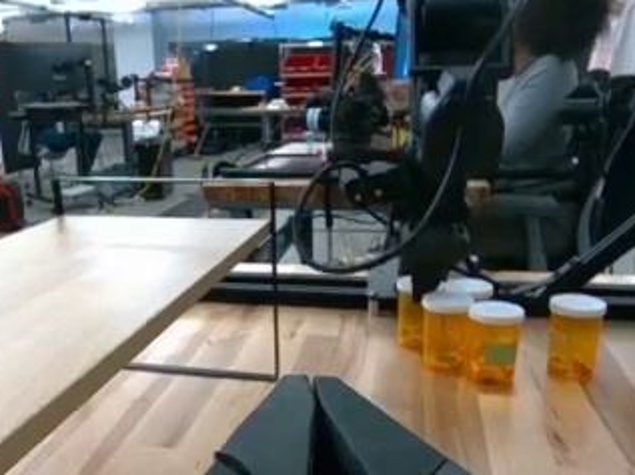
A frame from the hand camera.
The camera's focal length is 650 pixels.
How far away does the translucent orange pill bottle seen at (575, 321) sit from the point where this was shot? 56.1 centimetres
